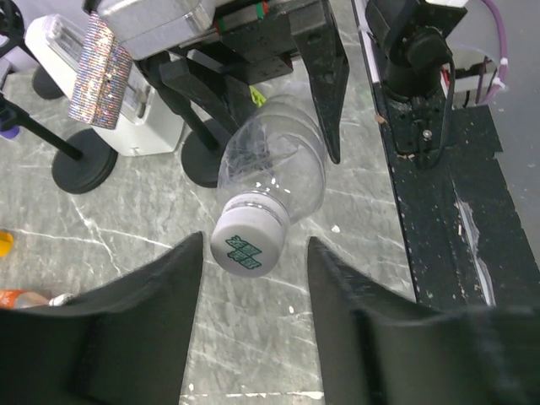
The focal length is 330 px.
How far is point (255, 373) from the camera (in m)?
0.357
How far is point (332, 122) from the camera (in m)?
0.225
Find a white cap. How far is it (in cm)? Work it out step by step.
Position in the image: (250, 232)
Opposite edges: (235, 274), (264, 195)
Size in the image = sqrt((264 - 235)^2 + (274 - 195)^2) = 84 px
Actual size: about 3.6 cm
Distance from the camera = focal length * actual size / size in the image = 330 * 3.6 / 84 = 14.1 cm
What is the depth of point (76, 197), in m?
0.514
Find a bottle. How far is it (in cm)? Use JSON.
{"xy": [272, 177], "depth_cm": 15.2}
